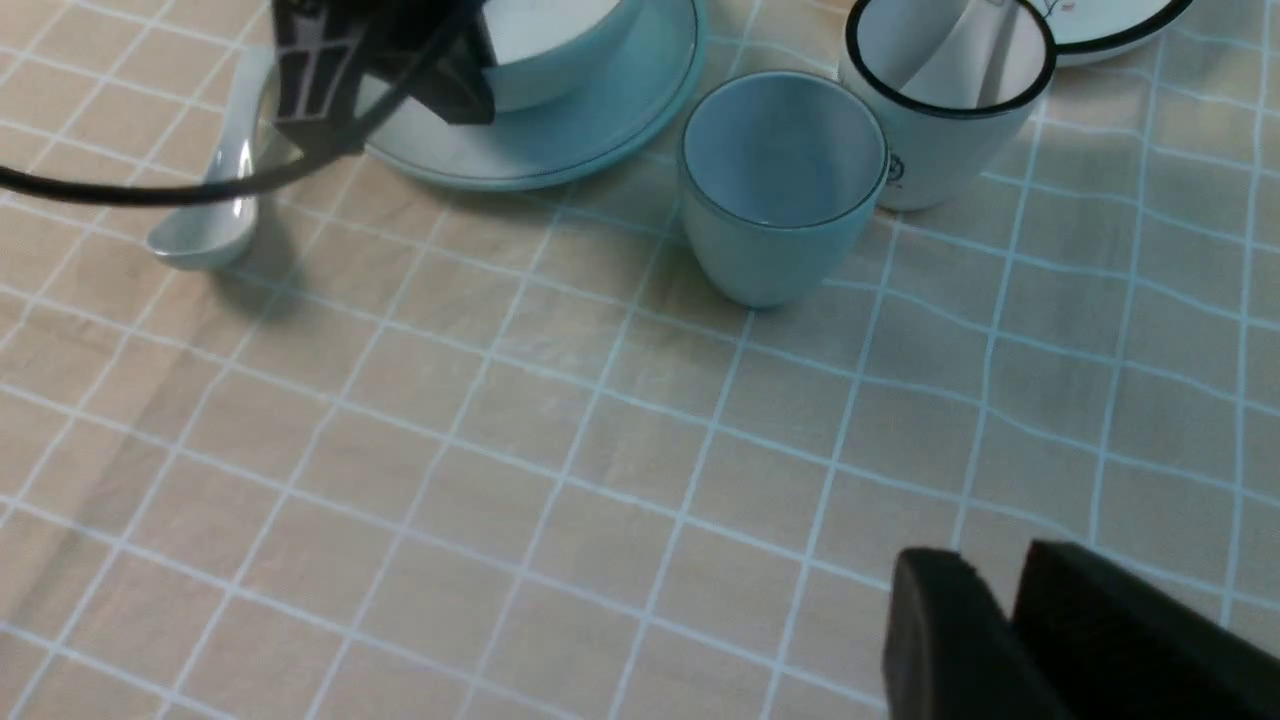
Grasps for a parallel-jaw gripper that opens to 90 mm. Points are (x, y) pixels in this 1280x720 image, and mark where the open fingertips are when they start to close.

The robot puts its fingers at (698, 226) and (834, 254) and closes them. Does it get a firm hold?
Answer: No

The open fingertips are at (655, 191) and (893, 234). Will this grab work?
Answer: Yes

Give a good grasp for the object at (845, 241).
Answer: [[658, 184], [895, 216]]

